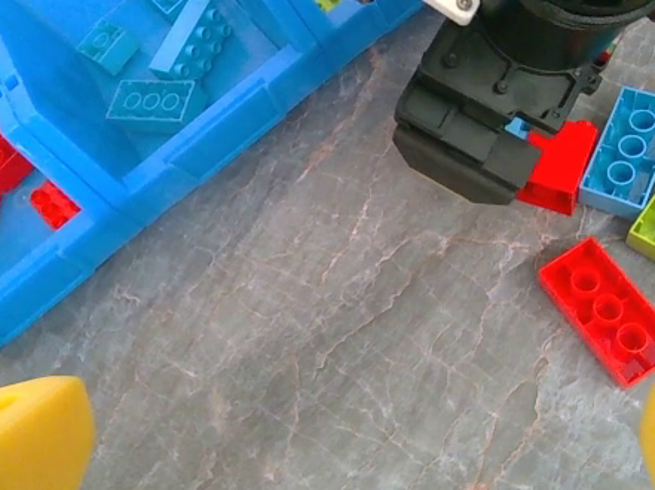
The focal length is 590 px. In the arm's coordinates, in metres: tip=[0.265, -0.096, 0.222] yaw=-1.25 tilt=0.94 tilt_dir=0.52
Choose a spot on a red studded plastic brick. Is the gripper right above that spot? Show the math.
Red studded plastic brick: pixel (612, 317)
Going straight down, the gripper lands at: (484, 452)
Gap right in the picture ≈ 0.065 m
Gap up in the picture ≈ 0.056 m
Picture right, in the arm's axes = (cos(yaw), sin(yaw)) = (cos(-1.25), sin(-1.25)) = (0.315, -0.949)
Picture up, in the arm's axes = (-sin(yaw), cos(yaw)) = (0.949, 0.315)
Move = gap right · picture right + gap up · picture up = 0.065 · (0.315, -0.949) + 0.056 · (0.949, 0.315) = (0.074, -0.044) m
Target = tip + move = (0.265, -0.096) + (0.074, -0.044) = (0.339, -0.140) m
Length of the move = √(0.074² + (-0.044)²) = 0.086 m
Lined up (within 0.02 m)? 0.086 ≥ 0.02, so no
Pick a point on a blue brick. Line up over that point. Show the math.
Blue brick: pixel (629, 156)
Going straight down, the gripper lands at: (484, 452)
Gap right in the picture ≈ 0.086 m
Gap up in the picture ≈ 0.133 m
Picture right, in the arm's axes = (cos(yaw), sin(yaw)) = (cos(-1.25), sin(-1.25)) = (0.315, -0.949)
Picture up, in the arm's axes = (-sin(yaw), cos(yaw)) = (0.949, 0.315)
Move = gap right · picture right + gap up · picture up = 0.086 · (0.315, -0.949) + 0.133 · (0.949, 0.315) = (0.153, -0.040) m
Target = tip + move = (0.265, -0.096) + (0.153, -0.040) = (0.418, -0.136) m
Length of the move = √(0.153² + (-0.040)²) = 0.158 m
Lined up before the move (within 0.02 m)? 0.158 ≥ 0.02, so no
